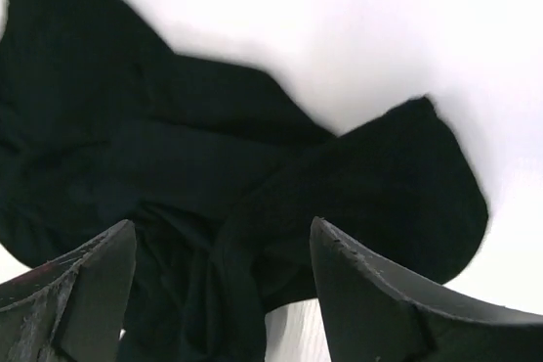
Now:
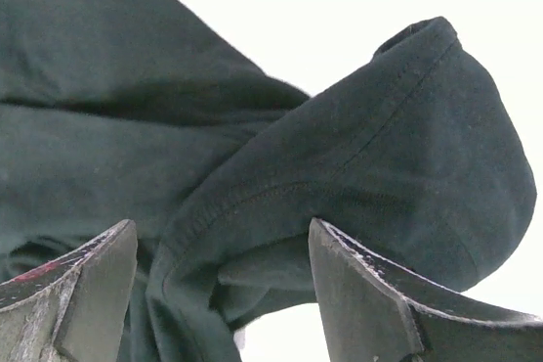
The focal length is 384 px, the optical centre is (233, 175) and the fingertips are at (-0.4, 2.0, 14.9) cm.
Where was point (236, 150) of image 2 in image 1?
[292, 162]
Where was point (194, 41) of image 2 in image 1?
[275, 100]
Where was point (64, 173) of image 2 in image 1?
[174, 166]
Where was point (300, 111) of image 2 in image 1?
[328, 145]
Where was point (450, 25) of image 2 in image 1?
[429, 101]
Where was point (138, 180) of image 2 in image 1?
[223, 174]
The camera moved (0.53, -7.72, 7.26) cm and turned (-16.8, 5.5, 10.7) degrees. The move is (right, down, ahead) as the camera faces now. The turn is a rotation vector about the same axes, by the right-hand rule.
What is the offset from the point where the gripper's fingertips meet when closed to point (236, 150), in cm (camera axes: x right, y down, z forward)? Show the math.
In image 1: (292, 162)
Lens distortion: small
Corrected for the turn = (292, 162) rotated by (16.8, -5.5, -10.7) degrees = (242, 38)
Parallax in y = 38 - 150 = -112 px
Pixels from centre = 38 - 175 = -137 px
Depth = (focal length * move down - pixels from centre * move ahead) / parallax = (384 * (-7.72) - (-137) * 7.26) / (-112) = (-2964.48 - (-994.62)) / (-112) = -1969.86 / (-112) = 17.6 cm
Right of the camera = (x - centre x) * depth / focal length = (236 - 233) * 17.6 / 384 = 0.1 cm
Down from the camera = (y - centre y) * depth / focal length = (150 - 175) * 17.6 / 384 = -1.1 cm
Offset = (right, down, depth) - fingertips = (0.1, -1.1, 17.6) - (-0.4, 2.0, 14.9) = (0.5, -3.1, 2.7) cm
Between the fingers? no
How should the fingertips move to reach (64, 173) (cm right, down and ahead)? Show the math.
In image 1: (174, 166)
Lens distortion: small
Corrected for the turn = (174, 166) rotated by (16.8, -5.5, -10.7) degrees = (120, 64)
Parallax in y = 64 - 173 = -109 px
Pixels from centre = 64 - 175 = -111 px
Depth = (focal length * move down - pixels from centre * move ahead) / parallax = (384 * (-7.72) - (-111) * 7.26) / (-109) = (-2964.48 - (-805.86)) / (-109) = -2158.62 / (-109) = 19.8 cm
Right of the camera = (x - centre x) * depth / focal length = (64 - 233) * 19.8 / 384 = -8.7 cm
Down from the camera = (y - centre y) * depth / focal length = (173 - 175) * 19.8 / 384 = -0.1 cm
Offset = (right, down, depth) - fingertips = (-8.7, -0.1, 19.8) - (-0.4, 2.0, 14.9) = (-8.3, -2.1, 4.9) cm
Between the fingers? no
